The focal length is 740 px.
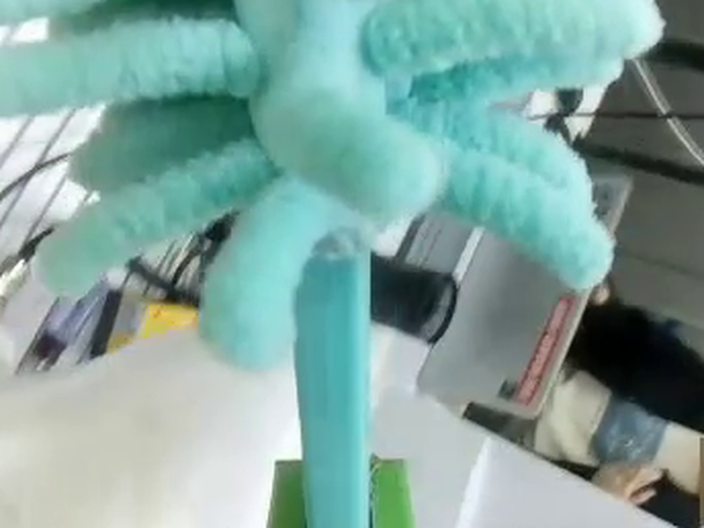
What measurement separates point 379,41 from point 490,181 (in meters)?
0.022

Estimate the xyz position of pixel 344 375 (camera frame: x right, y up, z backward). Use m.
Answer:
(-0.001, -0.015, -0.099)

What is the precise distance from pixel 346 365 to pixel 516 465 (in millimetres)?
551

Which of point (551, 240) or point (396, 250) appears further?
point (396, 250)

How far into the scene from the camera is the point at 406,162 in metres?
0.079

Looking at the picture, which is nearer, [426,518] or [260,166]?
[260,166]

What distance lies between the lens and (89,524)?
26.9 cm

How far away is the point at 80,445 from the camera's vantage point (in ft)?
0.913

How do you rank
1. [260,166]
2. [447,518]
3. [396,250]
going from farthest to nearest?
[396,250] → [447,518] → [260,166]

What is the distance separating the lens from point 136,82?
0.281 feet

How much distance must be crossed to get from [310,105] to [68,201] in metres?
0.532

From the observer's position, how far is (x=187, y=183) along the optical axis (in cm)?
9.2

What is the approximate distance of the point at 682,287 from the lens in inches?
95.12

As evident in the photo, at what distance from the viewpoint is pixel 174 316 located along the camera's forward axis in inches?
25.73

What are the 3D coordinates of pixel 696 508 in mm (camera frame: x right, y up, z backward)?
(711, -489, -1350)

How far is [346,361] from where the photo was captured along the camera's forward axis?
9.9 cm

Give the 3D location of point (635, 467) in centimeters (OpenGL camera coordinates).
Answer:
(59.4, -41.6, -142.9)

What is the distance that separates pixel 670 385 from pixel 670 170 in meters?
0.502

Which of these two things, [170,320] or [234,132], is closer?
[234,132]

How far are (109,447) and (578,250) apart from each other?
0.235 metres

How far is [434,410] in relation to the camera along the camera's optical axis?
2.130 feet

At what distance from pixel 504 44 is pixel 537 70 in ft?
0.036

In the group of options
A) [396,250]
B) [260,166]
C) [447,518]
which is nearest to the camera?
[260,166]
